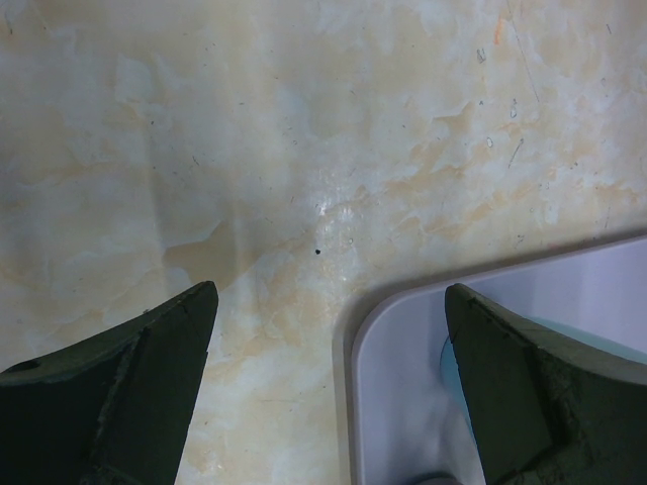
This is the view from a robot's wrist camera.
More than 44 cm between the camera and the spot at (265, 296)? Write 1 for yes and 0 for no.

0

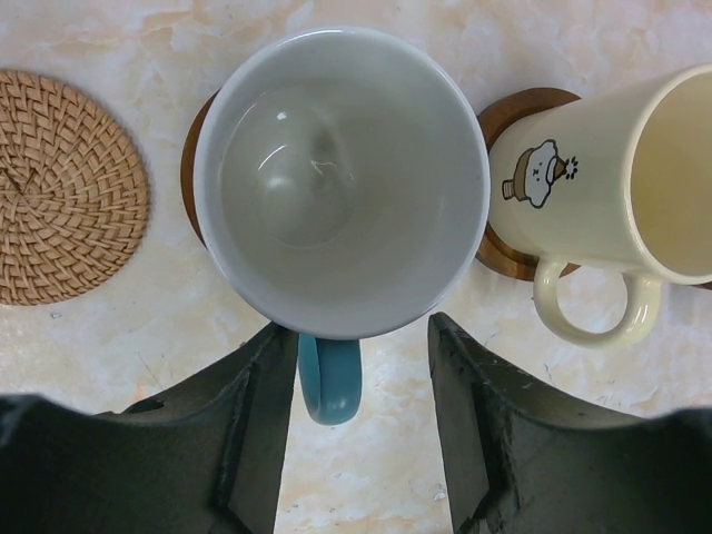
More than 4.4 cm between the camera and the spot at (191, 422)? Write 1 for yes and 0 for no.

1

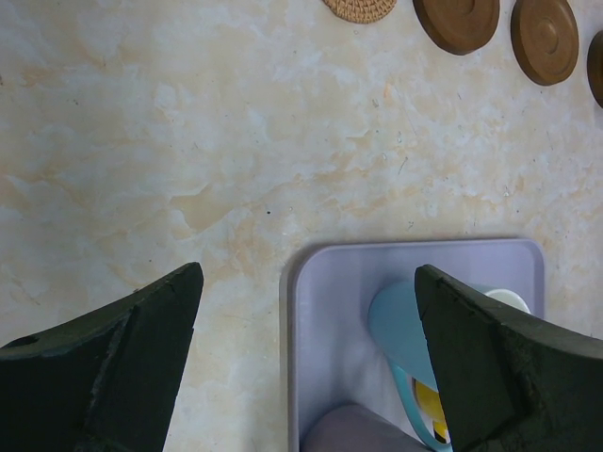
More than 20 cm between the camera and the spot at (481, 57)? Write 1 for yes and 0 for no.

1

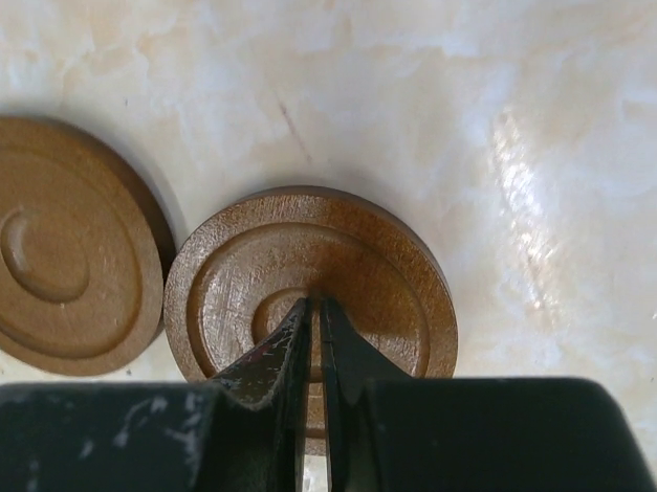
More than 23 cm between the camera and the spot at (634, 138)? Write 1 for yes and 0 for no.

0

